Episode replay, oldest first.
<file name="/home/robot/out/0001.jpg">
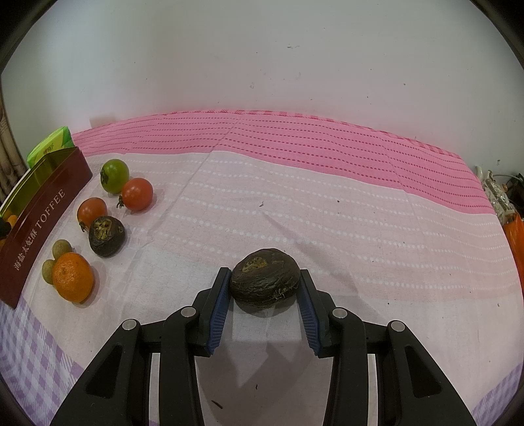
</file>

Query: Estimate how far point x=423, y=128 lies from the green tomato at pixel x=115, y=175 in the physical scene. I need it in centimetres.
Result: Roughly 48.3 cm
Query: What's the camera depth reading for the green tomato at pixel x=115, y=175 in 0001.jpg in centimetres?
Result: Roughly 16.4 cm
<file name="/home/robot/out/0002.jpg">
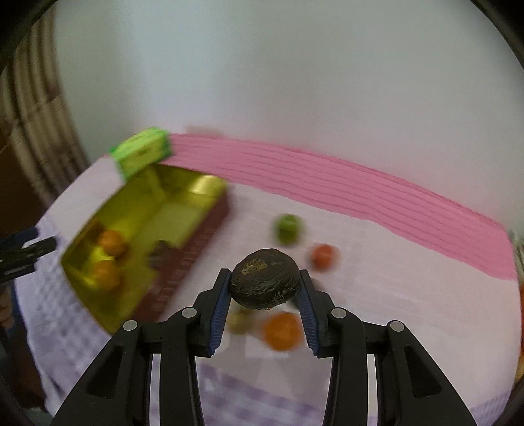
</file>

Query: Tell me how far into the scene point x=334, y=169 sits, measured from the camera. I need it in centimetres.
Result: Roughly 35.5 cm
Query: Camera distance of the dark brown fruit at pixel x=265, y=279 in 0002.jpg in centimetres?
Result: Roughly 10.0 cm
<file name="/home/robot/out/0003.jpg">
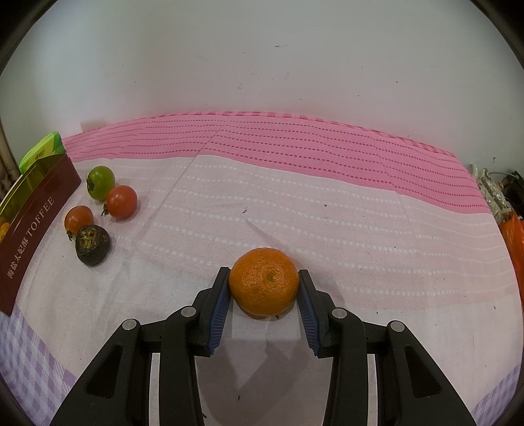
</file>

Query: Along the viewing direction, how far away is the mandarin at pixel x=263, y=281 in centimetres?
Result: Roughly 10.0 cm
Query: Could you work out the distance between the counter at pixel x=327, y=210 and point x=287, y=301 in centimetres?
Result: Roughly 9.9 cm
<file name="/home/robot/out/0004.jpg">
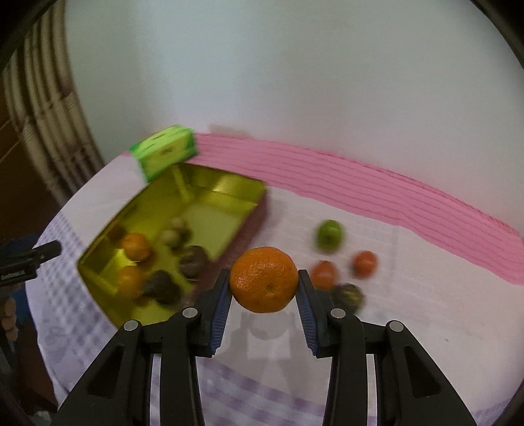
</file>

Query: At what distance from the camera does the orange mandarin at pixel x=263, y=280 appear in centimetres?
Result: Roughly 10.0 cm
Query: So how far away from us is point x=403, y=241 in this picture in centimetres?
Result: Roughly 23.4 cm
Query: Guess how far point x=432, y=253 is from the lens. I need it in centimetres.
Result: Roughly 21.7 cm
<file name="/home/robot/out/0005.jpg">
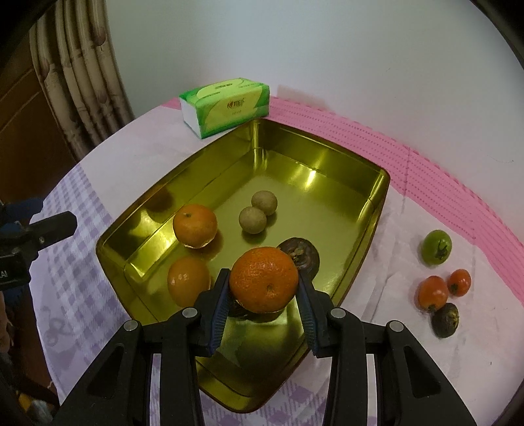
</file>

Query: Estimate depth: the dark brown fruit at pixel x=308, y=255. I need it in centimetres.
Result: Roughly 15.0 cm
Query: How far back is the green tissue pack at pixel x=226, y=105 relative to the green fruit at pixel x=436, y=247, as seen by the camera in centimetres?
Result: Roughly 12.3 cm
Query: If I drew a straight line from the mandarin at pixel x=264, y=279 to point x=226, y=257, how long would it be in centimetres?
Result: Roughly 8.7 cm
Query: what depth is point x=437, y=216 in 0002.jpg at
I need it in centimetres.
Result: Roughly 27.2 cm
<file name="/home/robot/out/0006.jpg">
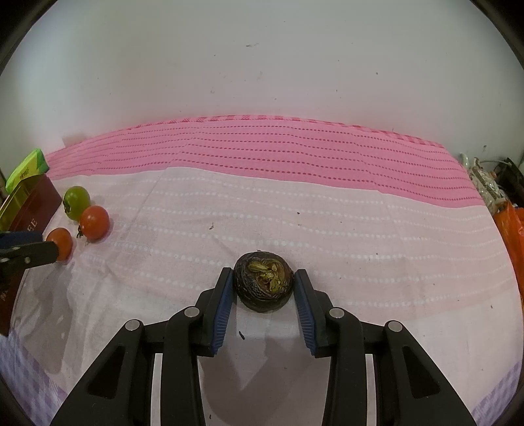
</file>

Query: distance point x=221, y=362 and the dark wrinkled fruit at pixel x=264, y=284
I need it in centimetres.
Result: Roughly 5.4 cm
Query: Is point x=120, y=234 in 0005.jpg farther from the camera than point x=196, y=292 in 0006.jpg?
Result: Yes
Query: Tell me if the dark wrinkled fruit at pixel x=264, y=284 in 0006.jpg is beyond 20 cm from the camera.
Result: No
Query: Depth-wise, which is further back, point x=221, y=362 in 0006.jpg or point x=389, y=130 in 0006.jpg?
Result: Point x=389, y=130 in 0006.jpg
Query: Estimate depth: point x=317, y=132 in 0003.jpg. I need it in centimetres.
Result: Roughly 26.1 cm
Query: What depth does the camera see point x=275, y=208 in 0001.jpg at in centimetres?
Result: Roughly 17.0 cm
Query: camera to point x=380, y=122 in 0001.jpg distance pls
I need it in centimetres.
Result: Roughly 28.2 cm
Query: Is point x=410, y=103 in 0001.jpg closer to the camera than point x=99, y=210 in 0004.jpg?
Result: Yes
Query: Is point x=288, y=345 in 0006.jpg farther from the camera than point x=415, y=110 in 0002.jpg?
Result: No
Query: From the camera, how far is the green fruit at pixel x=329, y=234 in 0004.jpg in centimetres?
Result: Roughly 21.8 cm
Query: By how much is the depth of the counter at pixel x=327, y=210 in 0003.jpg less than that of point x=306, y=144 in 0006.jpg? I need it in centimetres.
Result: 6.5 cm
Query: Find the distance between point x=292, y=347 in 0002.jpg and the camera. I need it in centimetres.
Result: Roughly 16.9 cm
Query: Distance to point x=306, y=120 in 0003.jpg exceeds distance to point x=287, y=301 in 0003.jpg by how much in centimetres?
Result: Roughly 18.2 cm
